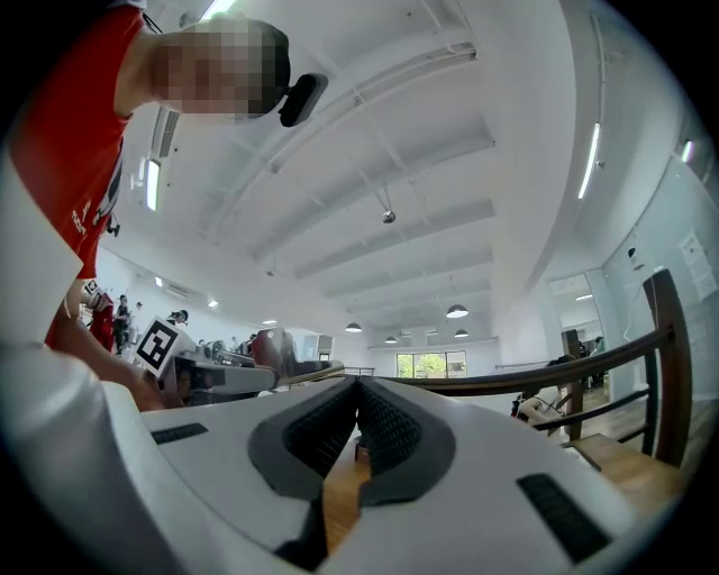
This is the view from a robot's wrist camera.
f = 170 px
For my depth test, please say which of point x=384, y=172 and point x=316, y=293 is the farther object.
Point x=316, y=293.
For this image, is the camera closer to point x=485, y=358 or not, when compared with point x=482, y=233? Write 1 for yes and 0 for no.
0
Quick one: depth of point x=449, y=353?
6.45 meters.
Depth reading at point x=403, y=270?
4.94 meters.
